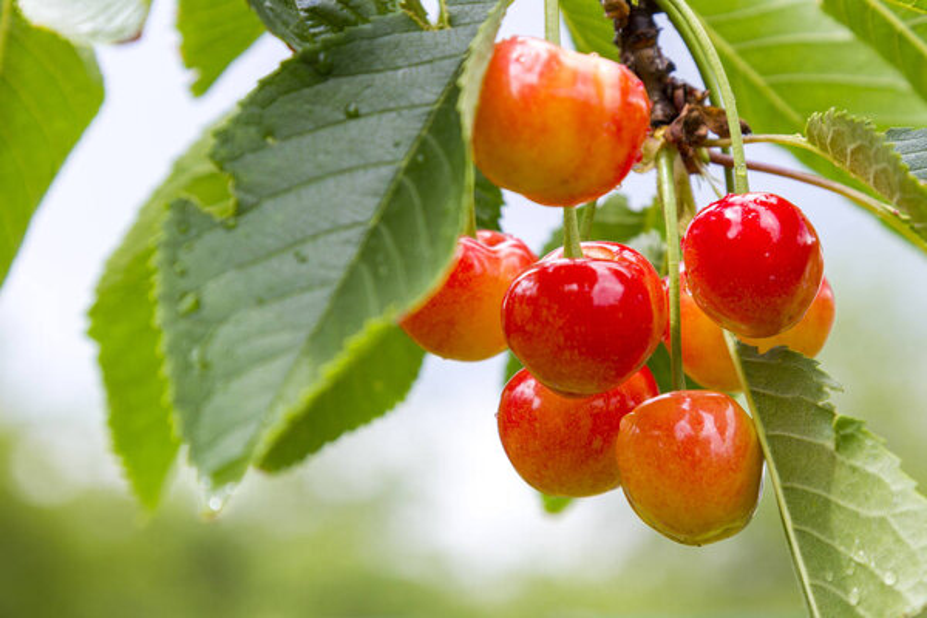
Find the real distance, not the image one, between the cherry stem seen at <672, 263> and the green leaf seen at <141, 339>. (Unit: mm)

105 millimetres

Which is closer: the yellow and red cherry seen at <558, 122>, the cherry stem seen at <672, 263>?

the yellow and red cherry

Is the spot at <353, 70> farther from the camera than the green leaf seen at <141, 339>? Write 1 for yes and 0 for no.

0

